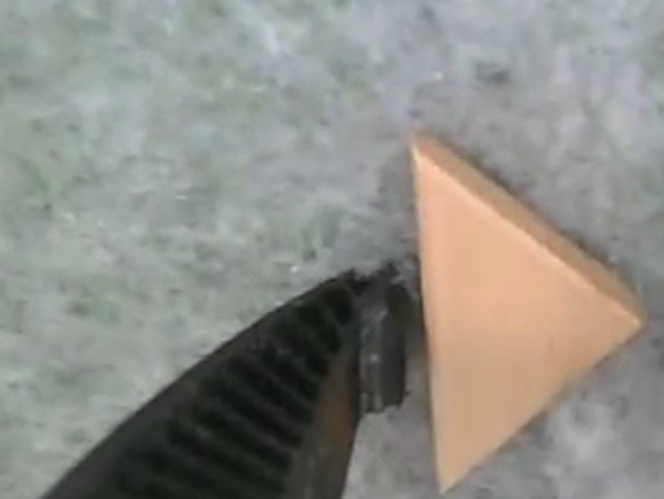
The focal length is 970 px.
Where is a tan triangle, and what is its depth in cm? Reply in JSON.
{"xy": [501, 304], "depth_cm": 11.3}
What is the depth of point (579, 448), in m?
0.131
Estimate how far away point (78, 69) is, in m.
0.105
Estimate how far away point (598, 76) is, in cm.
10.6
